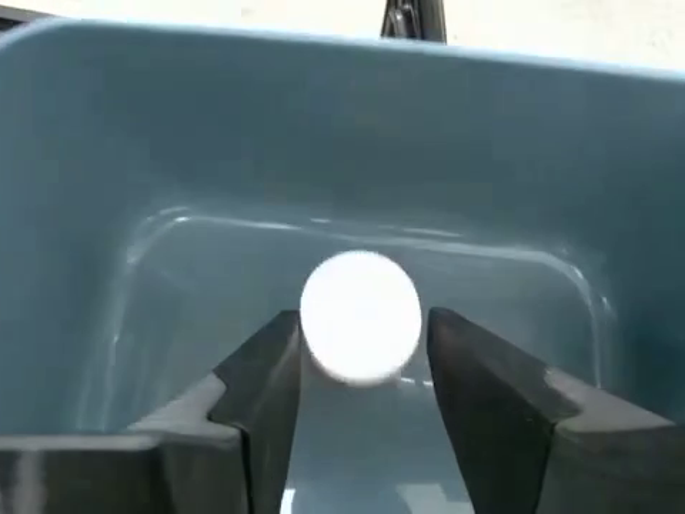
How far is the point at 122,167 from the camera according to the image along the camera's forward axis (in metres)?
0.145

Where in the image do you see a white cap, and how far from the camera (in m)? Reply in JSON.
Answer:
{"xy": [361, 317], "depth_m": 0.103}

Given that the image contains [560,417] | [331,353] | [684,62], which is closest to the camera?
[560,417]

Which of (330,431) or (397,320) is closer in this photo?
(397,320)

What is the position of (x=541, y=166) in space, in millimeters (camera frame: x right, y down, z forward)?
(56, -25, 132)

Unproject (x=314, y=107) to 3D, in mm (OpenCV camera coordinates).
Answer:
(-7, -39, 122)

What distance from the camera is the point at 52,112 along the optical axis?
0.386 feet

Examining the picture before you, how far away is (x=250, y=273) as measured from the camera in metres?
0.168

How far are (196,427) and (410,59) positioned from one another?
0.089 metres

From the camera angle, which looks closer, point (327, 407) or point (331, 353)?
point (331, 353)

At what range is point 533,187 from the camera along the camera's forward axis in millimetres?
141

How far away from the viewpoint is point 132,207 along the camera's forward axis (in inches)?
6.37

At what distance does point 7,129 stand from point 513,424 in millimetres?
130

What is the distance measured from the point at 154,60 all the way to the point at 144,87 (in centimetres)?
1.0

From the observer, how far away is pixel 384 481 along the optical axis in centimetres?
15.0

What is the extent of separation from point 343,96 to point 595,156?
6.9cm

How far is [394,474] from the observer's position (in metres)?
0.150

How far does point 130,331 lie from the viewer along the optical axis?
16.0 cm
